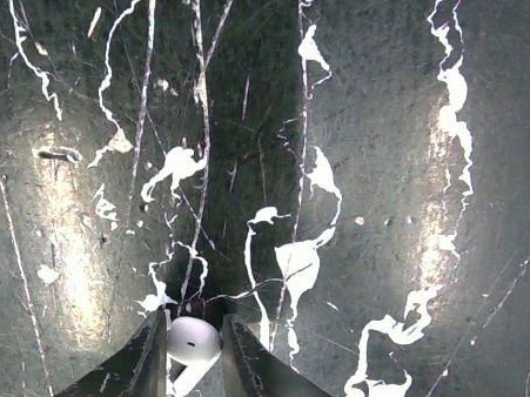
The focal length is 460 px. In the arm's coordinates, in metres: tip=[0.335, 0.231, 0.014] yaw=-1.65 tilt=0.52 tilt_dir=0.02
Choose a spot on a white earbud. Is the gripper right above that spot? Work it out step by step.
White earbud: pixel (193, 338)
Going straight down, the gripper lands at: (194, 323)
Offset right in the image ≈ 0.000 m
Offset up in the image ≈ -0.004 m
Image right, in the arm's axes = (cos(yaw), sin(yaw)) = (cos(-1.65), sin(-1.65)) = (-0.079, -0.997)
Image up, in the arm's axes = (-sin(yaw), cos(yaw)) = (0.997, -0.079)
Move = offset right × image right + offset up × image up = 0.000 × (-0.079, -0.997) + (-0.004) × (0.997, -0.079) = (-0.004, 0.000) m
Target = tip + move = (0.335, 0.231) + (-0.004, 0.000) = (0.331, 0.231) m
Length of the move = √((-0.004)² + 0.000²) = 0.004 m
Lined up (within 0.02 m)? 0.004 < 0.02, so yes
